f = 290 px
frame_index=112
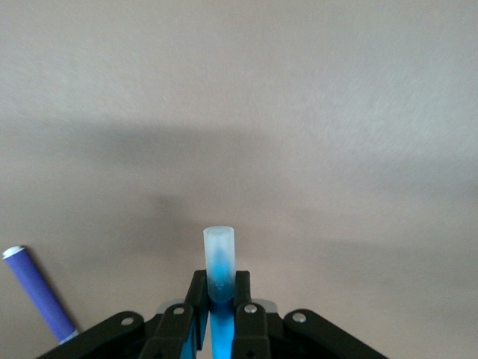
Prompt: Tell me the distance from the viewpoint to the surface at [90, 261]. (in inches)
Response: Close to 10.5 inches.

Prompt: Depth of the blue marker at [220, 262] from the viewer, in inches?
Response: It's roughly 5.6 inches from the lens.

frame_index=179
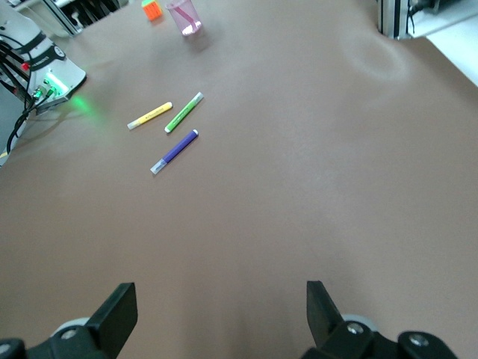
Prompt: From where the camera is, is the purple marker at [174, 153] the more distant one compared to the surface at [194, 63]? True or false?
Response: false

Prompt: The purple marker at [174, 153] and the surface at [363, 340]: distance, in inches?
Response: Looks like 22.6 inches.

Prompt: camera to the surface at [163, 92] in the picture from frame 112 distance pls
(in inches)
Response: 9.2 inches or so.

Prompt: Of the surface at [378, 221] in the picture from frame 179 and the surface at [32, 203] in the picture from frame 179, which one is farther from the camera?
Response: The surface at [32, 203] in the picture from frame 179.

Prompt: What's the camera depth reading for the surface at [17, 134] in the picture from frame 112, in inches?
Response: Approximately 9.8 inches.

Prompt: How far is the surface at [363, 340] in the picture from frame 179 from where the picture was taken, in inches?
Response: That's 3.8 inches.

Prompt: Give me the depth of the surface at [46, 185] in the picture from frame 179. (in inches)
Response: I'd say 30.0 inches.

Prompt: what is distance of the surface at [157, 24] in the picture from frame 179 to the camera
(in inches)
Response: It's about 46.1 inches away.

